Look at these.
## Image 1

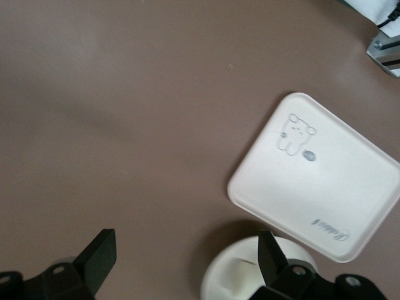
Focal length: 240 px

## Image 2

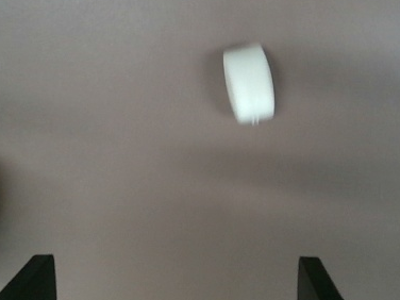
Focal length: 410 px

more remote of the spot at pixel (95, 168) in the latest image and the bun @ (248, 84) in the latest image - The spot at pixel (95, 168) in the latest image.
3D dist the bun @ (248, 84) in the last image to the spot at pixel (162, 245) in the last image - 18.6 centimetres.
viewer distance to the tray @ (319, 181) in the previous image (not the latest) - 44.8 centimetres.
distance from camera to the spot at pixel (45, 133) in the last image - 38.8 centimetres.
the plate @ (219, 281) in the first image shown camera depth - 44.7 centimetres.
